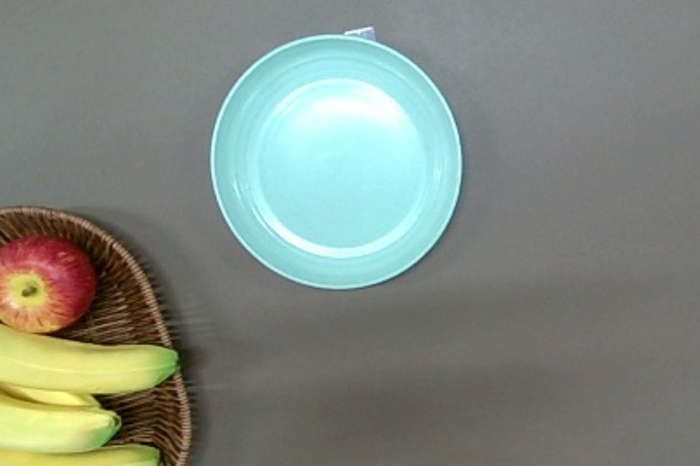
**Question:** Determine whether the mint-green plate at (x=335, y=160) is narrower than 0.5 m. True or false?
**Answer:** True.

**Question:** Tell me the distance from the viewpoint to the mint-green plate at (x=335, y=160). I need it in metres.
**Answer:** 0.545 m.

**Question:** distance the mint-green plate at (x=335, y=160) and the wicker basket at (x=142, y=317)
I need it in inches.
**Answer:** 7.9 in.

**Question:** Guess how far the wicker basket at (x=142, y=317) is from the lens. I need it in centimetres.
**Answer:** 54.2 cm.

